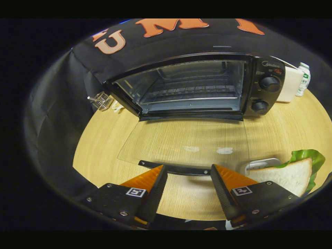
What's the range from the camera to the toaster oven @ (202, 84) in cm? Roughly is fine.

Roughly 33 centimetres.

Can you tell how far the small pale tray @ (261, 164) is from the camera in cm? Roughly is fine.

Roughly 16 centimetres.

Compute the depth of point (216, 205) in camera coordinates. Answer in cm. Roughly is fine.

Roughly 16 centimetres.

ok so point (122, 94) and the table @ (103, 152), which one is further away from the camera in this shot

The table @ (103, 152).

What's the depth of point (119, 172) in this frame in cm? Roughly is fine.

Roughly 31 centimetres.

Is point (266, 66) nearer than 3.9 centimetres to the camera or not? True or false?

False.

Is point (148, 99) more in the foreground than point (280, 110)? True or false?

False.

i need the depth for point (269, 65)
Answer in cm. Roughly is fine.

Roughly 9 centimetres.

